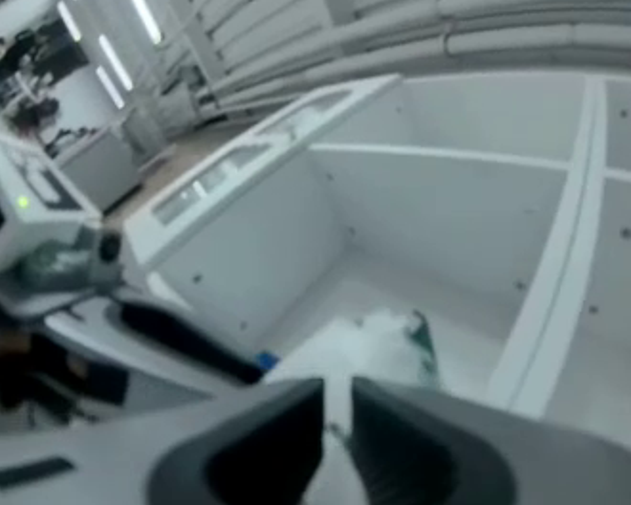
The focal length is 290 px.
Nearer to camera: the surface at (176, 106), or the surface at (526, 362)?
surface at (526, 362)
What distance is the surface at (117, 52) from the camera at, in centimeters?
412.7
Camera distance of the surface at (150, 396), in centimeters?
10.6
Note to self: check how much farther the surface at (347, 129) is from the camera than the surface at (542, 192). Answer in centimeters.
28.7
Tell me how far into the scene the surface at (77, 337) sits, measured from the camera. Answer in centimeters.
10.1
Give the 3D distance separating the surface at (347, 129) and the surface at (176, 106). Answer in centimeters.
383.1
how far is the surface at (150, 396) from the surface at (77, 337) in real life
Answer in centimeters.
3.9
